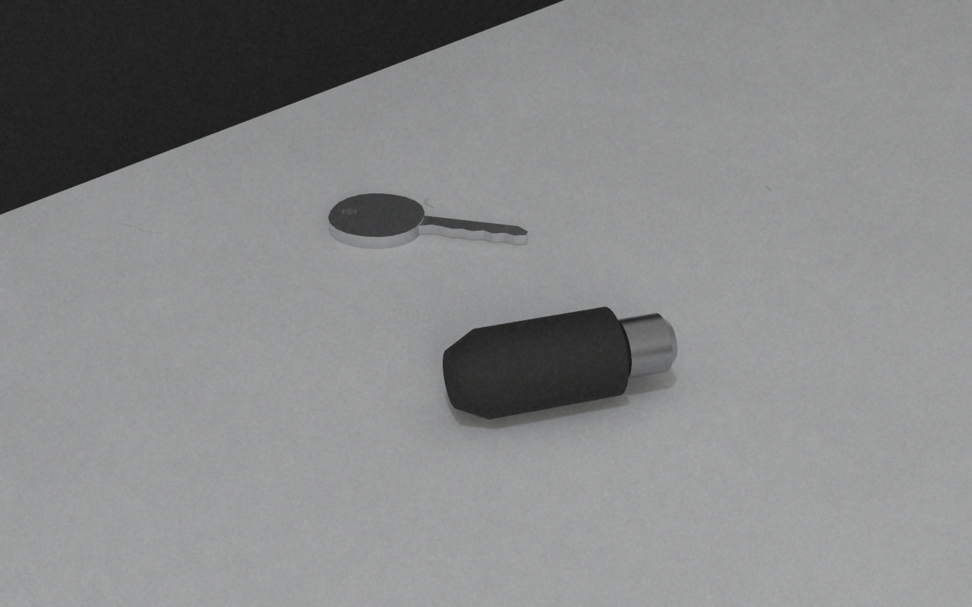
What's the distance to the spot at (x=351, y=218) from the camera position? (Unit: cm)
approximately 49.0 cm
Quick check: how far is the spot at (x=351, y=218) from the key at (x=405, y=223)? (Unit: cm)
approximately 1.5 cm
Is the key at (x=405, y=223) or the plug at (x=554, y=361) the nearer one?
the plug
